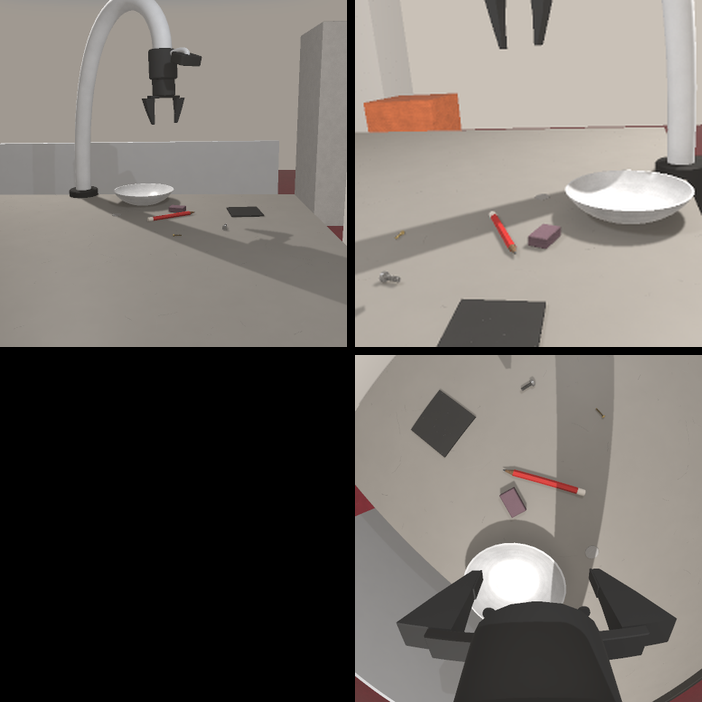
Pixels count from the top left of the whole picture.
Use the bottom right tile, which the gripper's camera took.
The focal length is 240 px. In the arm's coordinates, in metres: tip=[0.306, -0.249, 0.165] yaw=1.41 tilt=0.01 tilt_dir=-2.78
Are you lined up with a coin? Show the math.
Coin: pixel (592, 552)
Spot straight below the gripper: (535, 503)
Offset right in the picture: about 0.097 m
Offset up in the picture: about -0.086 m
Picture right, in the arm's axes = (cos(yaw), sin(yaw)) = (cos(1.41), sin(1.41)) = (0.160, 0.987)
Picture up, in the arm's axes = (-sin(yaw), cos(yaw)) = (-0.987, 0.160)
Move = offset right * picture right + offset up * picture up = 0.097 * (0.160, 0.987) + (-0.086) * (-0.987, 0.160) = (0.100, 0.082) m
Target = tip + move = (0.306, -0.249) + (0.100, 0.082) = (0.406, -0.167) m
Length of the move = sqrt(0.100^2 + 0.082^2) = 0.129 m
Lined up (within 0.02 m)? 0.129 >= 0.02, so no
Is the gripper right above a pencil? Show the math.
Pencil: pixel (546, 482)
Spot straight below the gripper: (535, 503)
Offset right in the picture: about 0.017 m
Offset up in the picture: about 0.035 m
Picture right, in the arm's axes = (cos(yaw), sin(yaw)) = (cos(1.41), sin(1.41)) = (0.160, 0.987)
Picture up, in the arm's axes = (-sin(yaw), cos(yaw)) = (-0.987, 0.160)
Move = offset right * picture right + offset up * picture up = 0.017 * (0.160, 0.987) + 0.035 * (-0.987, 0.160) = (-0.032, 0.022) m
Target = tip + move = (0.306, -0.249) + (-0.032, 0.022) = (0.274, -0.227) m
Length of the move = sqrt((-0.032)^2 + 0.022^2) = 0.039 m
Lined up (within 0.02 m)? 0.039 >= 0.02, so no
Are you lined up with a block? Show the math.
Block: pixel (513, 502)
Spot straight below the gripper: (535, 503)
Offset right in the picture: about -0.035 m
Offset up in the picture: about 0.004 m
Picture right, in the arm's axes = (cos(yaw), sin(yaw)) = (cos(1.41), sin(1.41)) = (0.160, 0.987)
Picture up, in the arm's axes = (-sin(yaw), cos(yaw)) = (-0.987, 0.160)
Move = offset right * picture right + offset up * picture up = -0.035 * (0.160, 0.987) + 0.004 * (-0.987, 0.160) = (-0.010, -0.034) m
Target = tip + move = (0.306, -0.249) + (-0.010, -0.034) = (0.296, -0.283) m
Length of the move = sqrt((-0.010)^2 + (-0.034)^2) = 0.035 m
Lined up (within 0.02 m)? 0.035 >= 0.02, so no
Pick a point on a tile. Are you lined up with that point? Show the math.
Tile: pixel (442, 423)
Spot straight below the gripper: (535, 503)
Offset right in the picture: about -0.147 m
Offset up in the picture: about 0.138 m
Picture right, in the arm's axes = (cos(yaw), sin(yaw)) = (cos(1.41), sin(1.41)) = (0.160, 0.987)
Picture up, in the arm's axes = (-sin(yaw), cos(yaw)) = (-0.987, 0.160)
Move = offset right * picture right + offset up * picture up = -0.147 * (0.160, 0.987) + 0.138 * (-0.987, 0.160) = (-0.160, -0.123) m
Target = tip + move = (0.306, -0.249) + (-0.160, -0.123) = (0.146, -0.372) m
Length of the move = sqrt((-0.160)^2 + (-0.123)^2) = 0.202 m
Lined up (within 0.02 m)? 0.202 >= 0.02, so no
